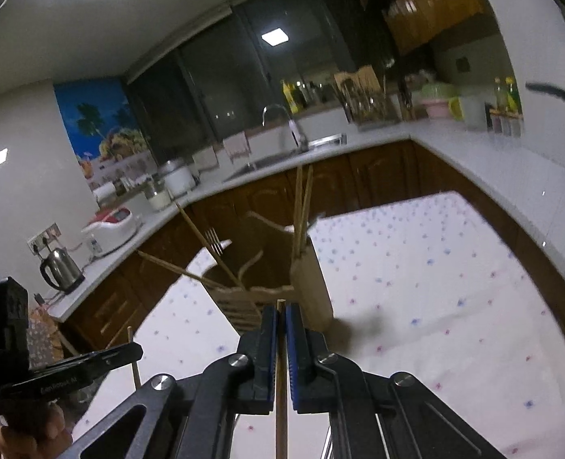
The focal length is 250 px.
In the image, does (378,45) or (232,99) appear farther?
(232,99)

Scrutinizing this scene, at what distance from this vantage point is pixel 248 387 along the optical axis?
2.56 inches

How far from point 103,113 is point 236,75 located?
1.247 meters

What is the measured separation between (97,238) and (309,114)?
158.0 centimetres

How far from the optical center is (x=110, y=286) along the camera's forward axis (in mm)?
944

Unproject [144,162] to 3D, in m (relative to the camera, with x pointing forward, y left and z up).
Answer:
(2.079, 1.321, 0.668)

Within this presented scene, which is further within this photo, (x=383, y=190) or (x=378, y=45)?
(x=378, y=45)

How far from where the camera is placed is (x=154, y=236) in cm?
128.2

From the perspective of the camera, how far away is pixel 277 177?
138.4 cm

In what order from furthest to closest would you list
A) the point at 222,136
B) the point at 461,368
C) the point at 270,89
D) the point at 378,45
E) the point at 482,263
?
the point at 222,136 > the point at 270,89 > the point at 378,45 > the point at 482,263 > the point at 461,368

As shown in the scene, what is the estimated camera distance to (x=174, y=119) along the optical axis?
81.78 inches

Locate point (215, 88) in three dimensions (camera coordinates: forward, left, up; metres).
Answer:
(1.875, 0.577, 1.240)

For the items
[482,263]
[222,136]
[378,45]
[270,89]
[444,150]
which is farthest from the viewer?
[222,136]

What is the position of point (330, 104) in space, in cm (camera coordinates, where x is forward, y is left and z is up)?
(158.1, -34.0, 88.2)

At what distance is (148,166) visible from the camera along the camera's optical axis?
2.128 metres

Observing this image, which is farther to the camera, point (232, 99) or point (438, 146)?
point (232, 99)

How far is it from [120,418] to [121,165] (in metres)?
2.337

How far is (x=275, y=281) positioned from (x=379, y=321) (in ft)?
0.518

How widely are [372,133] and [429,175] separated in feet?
1.702

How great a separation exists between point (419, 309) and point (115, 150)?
237.4cm

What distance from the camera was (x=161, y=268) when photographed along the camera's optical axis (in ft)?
4.200

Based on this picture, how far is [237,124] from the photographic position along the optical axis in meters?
1.976

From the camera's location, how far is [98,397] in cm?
31.1
